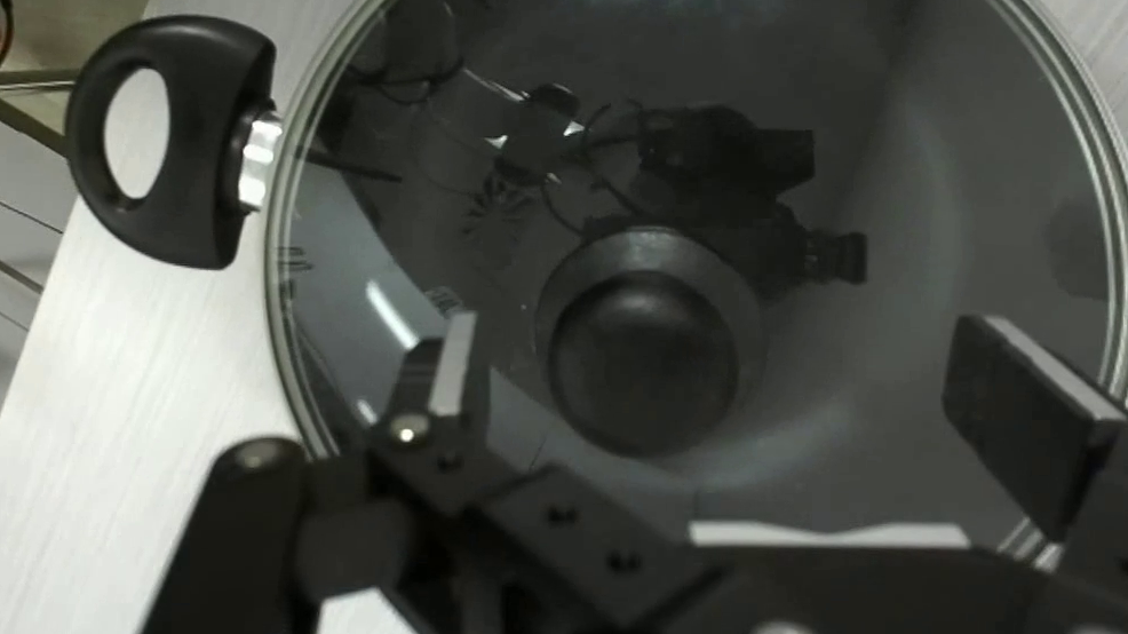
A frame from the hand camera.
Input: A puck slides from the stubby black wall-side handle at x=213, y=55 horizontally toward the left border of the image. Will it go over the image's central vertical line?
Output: No
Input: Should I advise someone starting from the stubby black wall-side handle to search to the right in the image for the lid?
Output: Yes
